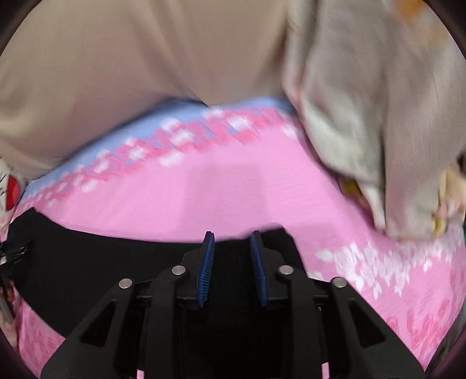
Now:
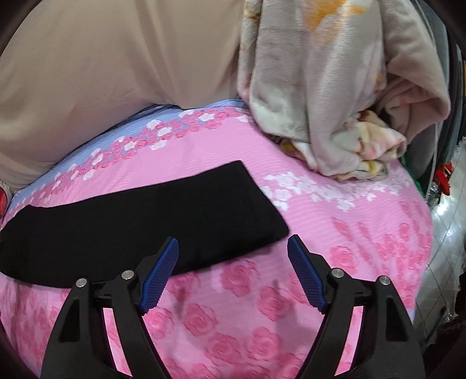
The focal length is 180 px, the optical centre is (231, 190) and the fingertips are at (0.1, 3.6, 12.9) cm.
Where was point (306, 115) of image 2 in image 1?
[381, 145]
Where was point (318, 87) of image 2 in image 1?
[414, 112]
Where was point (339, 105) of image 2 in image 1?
[443, 152]
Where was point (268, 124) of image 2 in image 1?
[329, 150]
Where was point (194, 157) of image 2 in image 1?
[217, 192]
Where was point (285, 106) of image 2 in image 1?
[356, 127]
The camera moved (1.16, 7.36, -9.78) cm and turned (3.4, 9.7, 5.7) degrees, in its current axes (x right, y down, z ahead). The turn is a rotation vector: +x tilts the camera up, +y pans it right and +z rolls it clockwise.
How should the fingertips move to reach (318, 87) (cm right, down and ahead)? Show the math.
In image 1: (414, 112)
Lens distortion: too large to triangulate
Estimated depth ~ 20.4 cm
Right of the camera ~ 12.4 cm
Down from the camera ~ -14.6 cm
From the fingertips = (right, down, depth) - fingertips = (12.4, -14.6, 20.4) - (0.1, 3.6, 12.9) = (12.3, -18.2, 7.5) cm
Between the fingers? no
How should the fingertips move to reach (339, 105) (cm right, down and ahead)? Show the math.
In image 1: (443, 152)
Lens distortion: noticeable, but triangulation still works here
Without the rotation = (443, 152) rotated by (-3.4, -9.7, -5.7) degrees = (377, 152)
Shift in y = 152 - 105 = 47 px
Pixels from centre = 152 - 190 = -38 px
Depth = (focal length * move down - pixels from centre * move ahead) / shift = (180 * 7.36 - (-38) * (-9.78)) / 47 = (1324.8 - 371.64) / 47 = 953.16 / 47 = 20.3 cm
Right of the camera ~ 15.4 cm
Down from the camera ~ -12.1 cm
From the fingertips = (right, down, depth) - fingertips = (15.4, -12.1, 20.3) - (0.1, 3.6, 12.9) = (15.3, -15.7, 7.4) cm
Between the fingers? no
